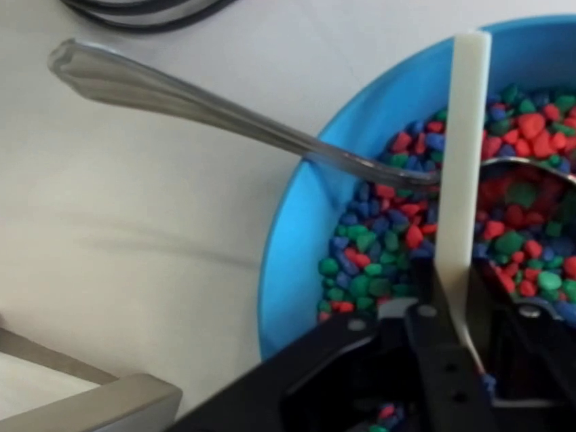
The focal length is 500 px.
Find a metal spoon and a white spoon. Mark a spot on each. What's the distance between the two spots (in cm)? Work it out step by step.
Metal spoon: pixel (211, 111), depth ≈ 14.9 cm
White spoon: pixel (464, 149), depth ≈ 14.5 cm
Difference in the image plane ≈ 7.6 cm
Depth difference = 14.9 - 14.5 = 0.4 cm
Straight-line distance = √(difference in the image plane² + depth difference²) = √(7.6² + 0.4²) = 7.6 cm
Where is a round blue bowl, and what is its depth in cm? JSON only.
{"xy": [292, 268], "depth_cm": 17.0}
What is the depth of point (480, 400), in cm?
8.8
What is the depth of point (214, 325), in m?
0.239
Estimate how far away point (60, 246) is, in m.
0.259
